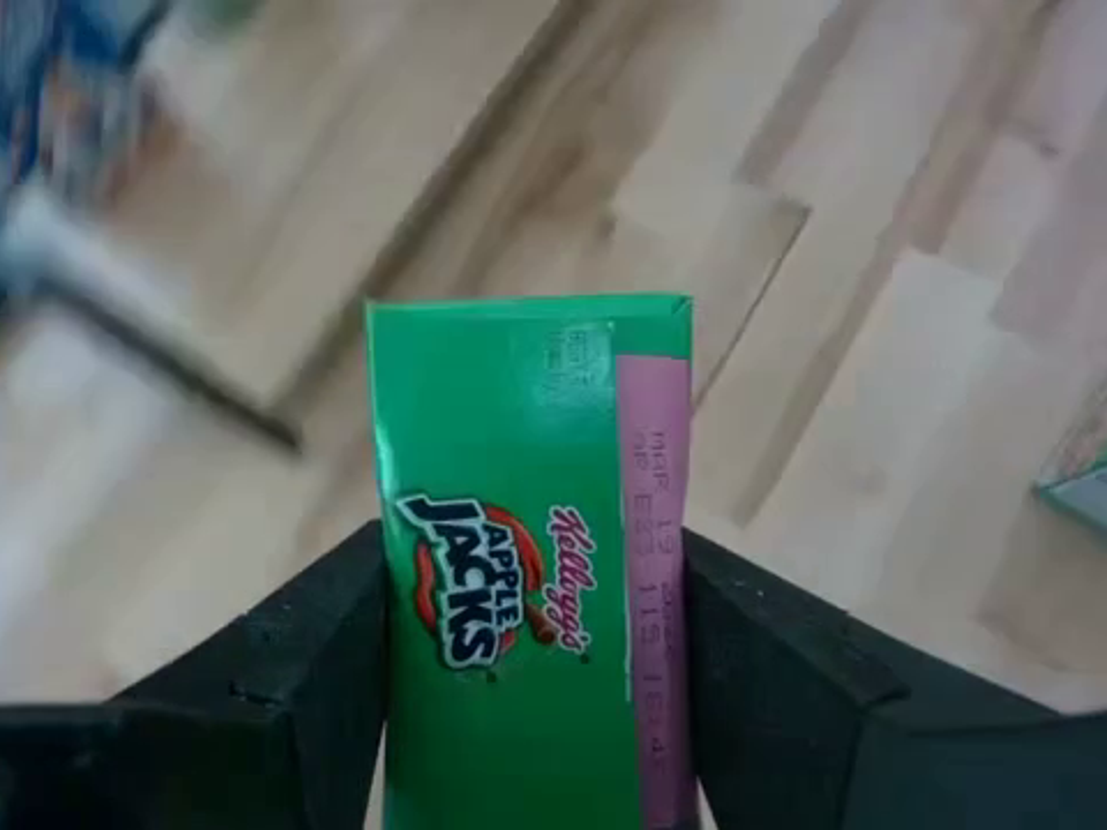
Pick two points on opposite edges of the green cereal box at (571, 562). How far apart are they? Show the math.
True span ≈ 3.4 cm
Edges: (389, 563), (682, 562)
Span in the image = √((682 - 389)² + (563 - 562)²) = 293 px
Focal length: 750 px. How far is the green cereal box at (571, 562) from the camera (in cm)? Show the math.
Distance = focal length × true span / span in the image = 750 × 3.4 / 293 = 8.7 cm
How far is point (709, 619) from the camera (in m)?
0.084
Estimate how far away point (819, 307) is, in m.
0.346
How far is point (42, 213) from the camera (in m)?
0.381
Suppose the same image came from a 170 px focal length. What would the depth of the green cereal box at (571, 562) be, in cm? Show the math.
Distance = focal length × true span / span in the image = 170 × 3.4 / 293 = 2.0 cm
